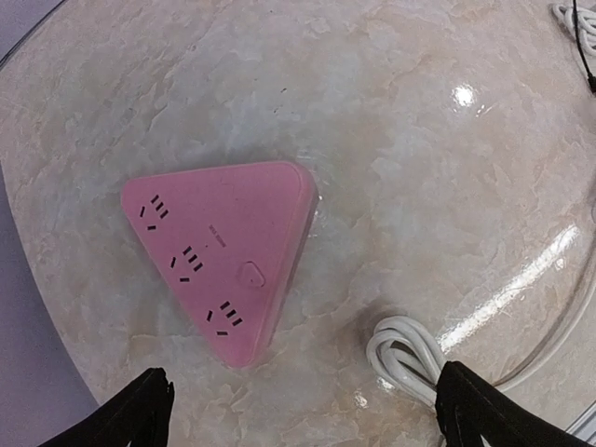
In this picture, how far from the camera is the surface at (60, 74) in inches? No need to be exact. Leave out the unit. 10
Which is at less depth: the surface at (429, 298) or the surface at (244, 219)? surface at (244, 219)
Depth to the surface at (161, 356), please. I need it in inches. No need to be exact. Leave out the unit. 9
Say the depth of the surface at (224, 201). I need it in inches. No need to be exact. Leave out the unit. 8
